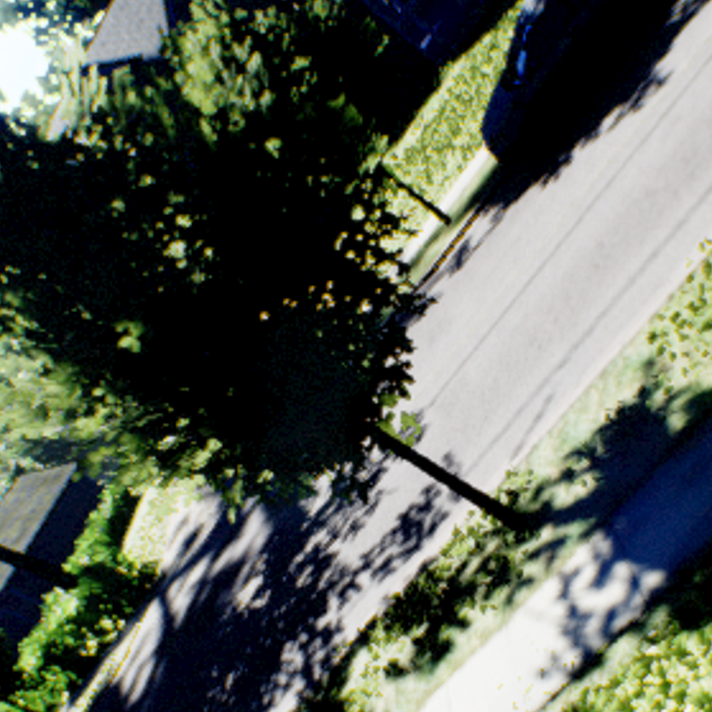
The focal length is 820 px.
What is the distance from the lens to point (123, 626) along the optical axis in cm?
2502

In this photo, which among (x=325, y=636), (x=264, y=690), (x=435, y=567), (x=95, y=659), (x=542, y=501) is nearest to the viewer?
(x=542, y=501)

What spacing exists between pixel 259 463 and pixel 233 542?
12998 millimetres

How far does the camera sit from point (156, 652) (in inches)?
763

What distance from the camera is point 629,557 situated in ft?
20.2

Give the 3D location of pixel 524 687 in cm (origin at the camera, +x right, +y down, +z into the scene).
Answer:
(139, 274, 633)

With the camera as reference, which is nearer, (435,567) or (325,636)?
(435,567)

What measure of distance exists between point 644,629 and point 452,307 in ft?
31.1

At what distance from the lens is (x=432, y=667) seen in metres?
7.77

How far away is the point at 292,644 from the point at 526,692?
6284 millimetres

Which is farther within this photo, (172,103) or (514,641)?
(172,103)

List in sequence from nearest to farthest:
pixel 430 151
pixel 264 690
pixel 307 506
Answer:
1. pixel 264 690
2. pixel 307 506
3. pixel 430 151

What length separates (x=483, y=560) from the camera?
814 cm

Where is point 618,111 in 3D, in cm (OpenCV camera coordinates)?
(415, -374, 1290)

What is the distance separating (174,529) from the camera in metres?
26.3

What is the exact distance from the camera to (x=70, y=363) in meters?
6.40

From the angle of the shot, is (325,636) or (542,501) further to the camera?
(325,636)

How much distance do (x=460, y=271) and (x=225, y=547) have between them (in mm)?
8831

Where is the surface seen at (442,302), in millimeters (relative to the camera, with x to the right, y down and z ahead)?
(1676, -916, 15361)

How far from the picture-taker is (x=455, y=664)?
744 centimetres

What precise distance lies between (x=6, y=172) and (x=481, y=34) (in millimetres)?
21924

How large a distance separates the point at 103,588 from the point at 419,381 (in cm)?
1513

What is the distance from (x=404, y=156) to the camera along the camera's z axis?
86.7ft
